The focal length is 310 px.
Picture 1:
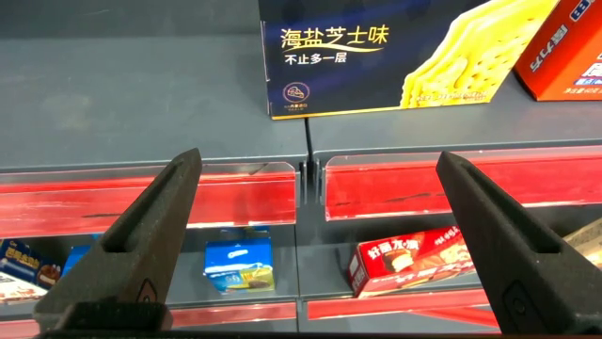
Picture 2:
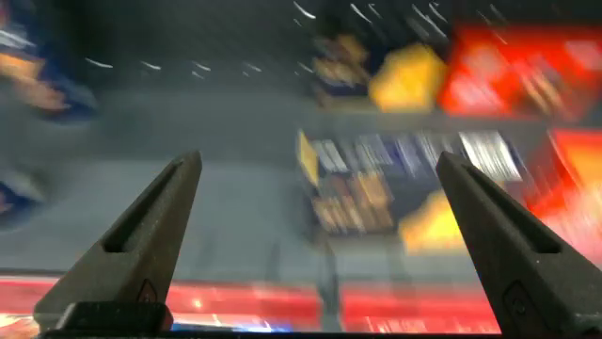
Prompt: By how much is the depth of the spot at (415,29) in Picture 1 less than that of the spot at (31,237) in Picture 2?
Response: 15.1 cm.

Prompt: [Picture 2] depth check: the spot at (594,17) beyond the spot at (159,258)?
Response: Yes.

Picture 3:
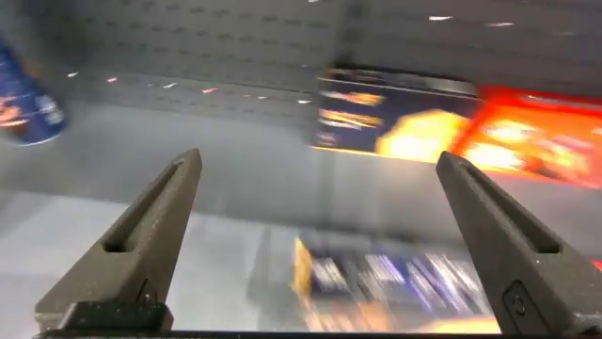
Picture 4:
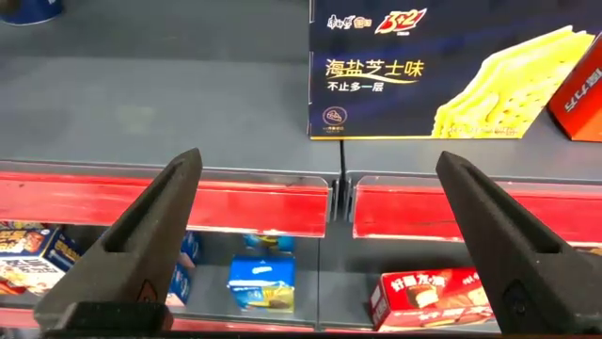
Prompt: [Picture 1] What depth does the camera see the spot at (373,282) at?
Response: 44.2 cm.

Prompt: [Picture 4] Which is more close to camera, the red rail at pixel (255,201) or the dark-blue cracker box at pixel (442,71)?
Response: The dark-blue cracker box.

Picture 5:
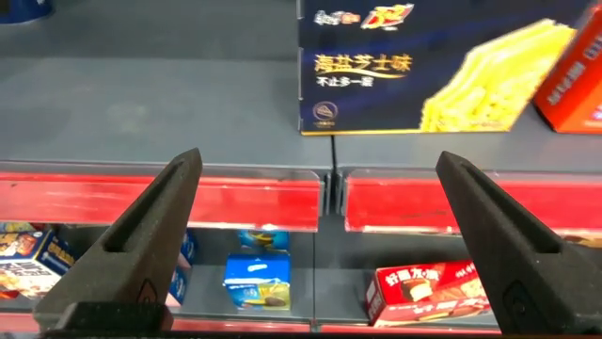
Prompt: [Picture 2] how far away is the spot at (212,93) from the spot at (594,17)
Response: 52.2 cm.

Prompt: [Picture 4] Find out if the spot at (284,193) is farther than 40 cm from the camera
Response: No.

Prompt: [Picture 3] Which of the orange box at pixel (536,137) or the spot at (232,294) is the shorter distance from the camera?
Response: The spot at (232,294).

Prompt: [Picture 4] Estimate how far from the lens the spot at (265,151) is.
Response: 22.4 cm.

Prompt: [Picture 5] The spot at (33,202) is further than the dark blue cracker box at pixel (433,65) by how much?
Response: 3.6 cm.

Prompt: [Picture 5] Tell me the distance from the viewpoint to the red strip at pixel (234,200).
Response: 21.4 cm.

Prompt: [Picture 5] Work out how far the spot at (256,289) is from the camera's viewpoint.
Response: 45.4 cm.

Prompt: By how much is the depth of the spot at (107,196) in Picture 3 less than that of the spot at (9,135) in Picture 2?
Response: 7.1 cm.

